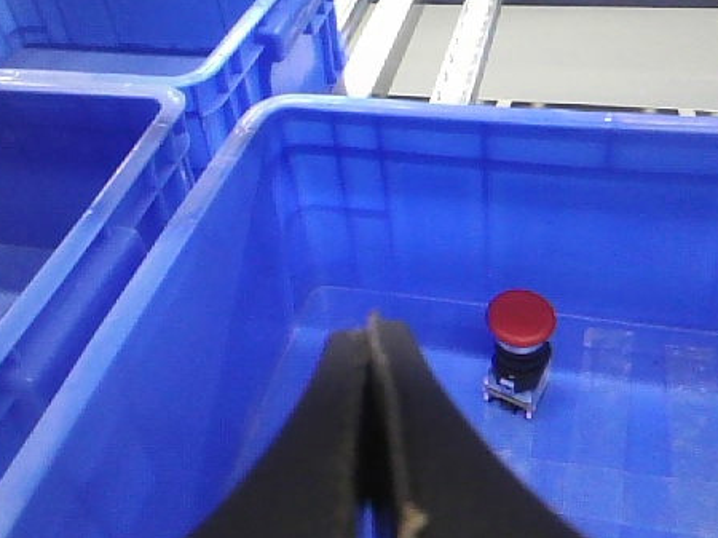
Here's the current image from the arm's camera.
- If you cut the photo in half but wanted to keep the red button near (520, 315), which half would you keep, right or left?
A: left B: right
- B: right
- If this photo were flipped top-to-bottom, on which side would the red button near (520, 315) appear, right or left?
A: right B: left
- A: right
